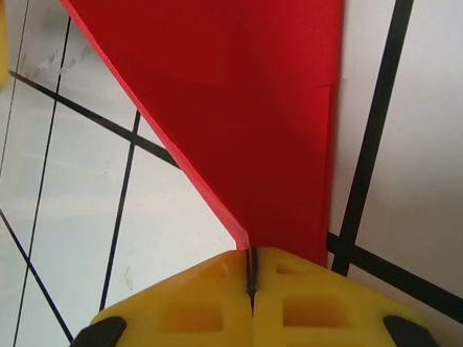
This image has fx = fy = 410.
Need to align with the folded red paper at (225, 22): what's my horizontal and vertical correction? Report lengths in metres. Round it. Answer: 0.01 m to the left; 0.05 m up
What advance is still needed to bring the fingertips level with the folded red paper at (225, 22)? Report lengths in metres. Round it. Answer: 0.04 m
